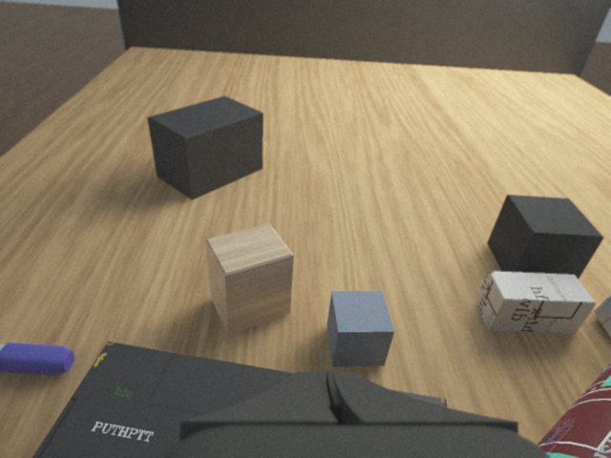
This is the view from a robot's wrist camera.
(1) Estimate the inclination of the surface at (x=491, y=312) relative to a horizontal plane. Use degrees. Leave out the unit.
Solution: 90
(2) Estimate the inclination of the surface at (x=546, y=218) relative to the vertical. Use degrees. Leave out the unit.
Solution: 90
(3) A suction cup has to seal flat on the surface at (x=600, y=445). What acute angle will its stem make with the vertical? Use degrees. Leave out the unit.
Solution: 37
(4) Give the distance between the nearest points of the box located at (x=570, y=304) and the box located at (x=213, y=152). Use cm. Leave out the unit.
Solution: 24
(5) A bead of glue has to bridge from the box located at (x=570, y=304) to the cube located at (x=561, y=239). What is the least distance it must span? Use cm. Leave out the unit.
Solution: 2
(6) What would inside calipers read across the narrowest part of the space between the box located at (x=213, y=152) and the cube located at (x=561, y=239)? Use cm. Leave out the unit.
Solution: 22
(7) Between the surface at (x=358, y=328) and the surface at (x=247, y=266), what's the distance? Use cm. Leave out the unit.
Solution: 7
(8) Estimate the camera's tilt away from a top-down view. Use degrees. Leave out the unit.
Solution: 53
